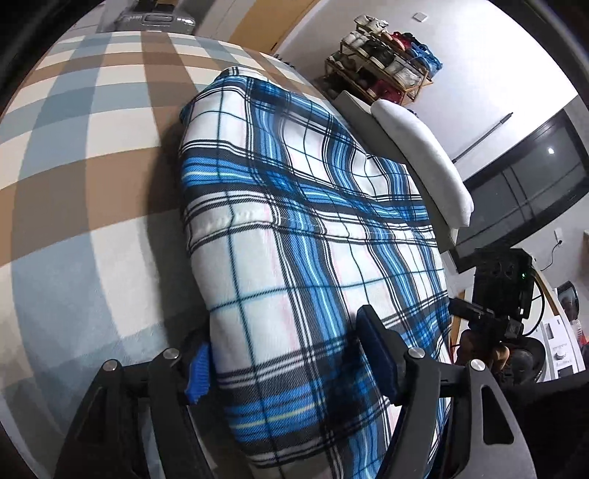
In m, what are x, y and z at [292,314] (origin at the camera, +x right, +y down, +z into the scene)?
(0.000, 0.024, 0.086)

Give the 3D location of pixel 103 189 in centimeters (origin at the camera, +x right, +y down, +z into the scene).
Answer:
(-9.7, -3.2, 8.2)

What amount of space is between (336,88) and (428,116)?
0.63 m

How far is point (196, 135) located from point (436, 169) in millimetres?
356

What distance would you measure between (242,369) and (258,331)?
1.6cm

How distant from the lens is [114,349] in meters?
0.06

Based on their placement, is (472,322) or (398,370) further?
(472,322)

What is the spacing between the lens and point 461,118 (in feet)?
3.04

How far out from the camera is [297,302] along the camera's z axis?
90 millimetres

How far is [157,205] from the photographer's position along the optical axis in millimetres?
100

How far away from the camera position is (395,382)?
2.42 inches

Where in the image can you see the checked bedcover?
(74, 155)

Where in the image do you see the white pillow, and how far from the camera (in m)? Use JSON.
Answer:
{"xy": [423, 155], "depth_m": 0.306}

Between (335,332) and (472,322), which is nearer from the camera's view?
(335,332)

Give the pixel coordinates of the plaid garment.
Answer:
[295,228]

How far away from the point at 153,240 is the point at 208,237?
0.03 metres

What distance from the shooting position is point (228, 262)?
0.268ft

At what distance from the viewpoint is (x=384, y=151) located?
1.155ft

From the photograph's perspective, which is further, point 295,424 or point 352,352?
point 352,352

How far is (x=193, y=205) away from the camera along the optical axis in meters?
0.09
